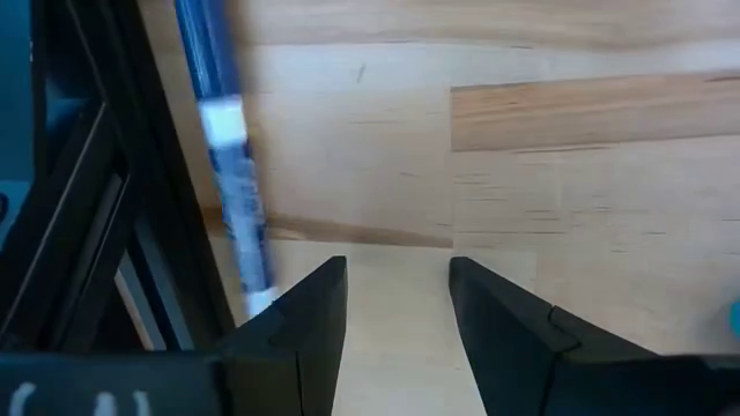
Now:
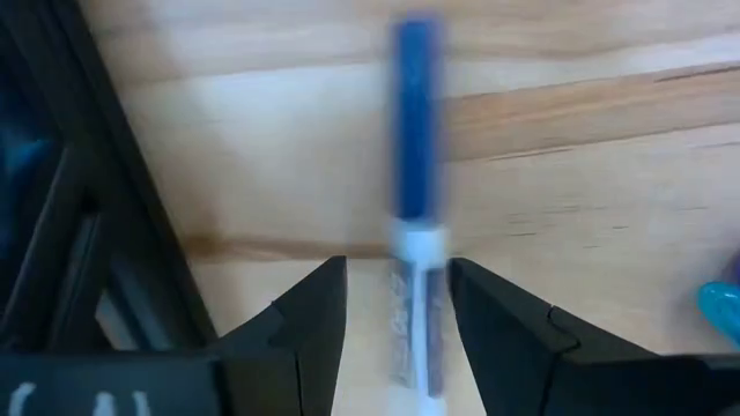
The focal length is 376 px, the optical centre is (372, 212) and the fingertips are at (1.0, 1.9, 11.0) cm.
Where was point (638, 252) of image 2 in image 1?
[676, 262]
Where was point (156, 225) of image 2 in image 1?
[182, 197]
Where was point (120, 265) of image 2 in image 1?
[143, 231]
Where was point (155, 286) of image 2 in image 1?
[176, 260]
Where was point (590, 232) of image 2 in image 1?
[621, 236]
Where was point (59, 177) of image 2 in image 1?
[89, 134]
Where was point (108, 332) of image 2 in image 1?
[127, 301]
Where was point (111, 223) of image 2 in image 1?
[138, 187]
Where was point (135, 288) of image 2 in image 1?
[157, 257]
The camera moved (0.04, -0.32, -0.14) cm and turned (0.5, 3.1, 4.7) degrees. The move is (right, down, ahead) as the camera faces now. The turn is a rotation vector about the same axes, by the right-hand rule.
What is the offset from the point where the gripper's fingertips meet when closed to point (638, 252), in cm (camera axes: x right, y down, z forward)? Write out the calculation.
Same point in image 1: (676, 262)
Lens distortion: small, but the parallax is too slight for a reliable depth
Depth by eye ≈ 9.8 cm
Right of the camera = (x - centre x) * depth / focal length = (638 - 372) * 9.8 / 376 = 6.9 cm
Down from the camera = (y - centre y) * depth / focal length = (252 - 212) * 9.8 / 376 = 1.0 cm
From the fingertips = (right, down, depth) - fingertips = (6.9, 1.0, 9.8) - (1.0, 1.9, 11.0) = (5.9, -0.9, -1.2) cm
Would closing now pinch that exact spot? no
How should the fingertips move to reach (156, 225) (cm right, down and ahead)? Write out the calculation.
Same point in image 1: (182, 197)
Lens distortion: small
Without the rotation = (182, 197) rotated by (-0.5, -3.1, -4.7) degrees = (155, 217)
Shift in y = 217 - 225 = -8 px, too small to triangulate
Depth by eye ≈ 12.4 cm
Right of the camera = (x - centre x) * depth / focal length = (156 - 372) * 12.4 / 376 = -7.1 cm
Down from the camera = (y - centre y) * depth / focal length = (225 - 212) * 12.4 / 376 = 0.4 cm
From the fingertips = (right, down, depth) - fingertips = (-7.1, 0.4, 12.4) - (1.0, 1.9, 11.0) = (-8.1, -1.5, 1.4) cm
Would closing now pinch that exact spot? no
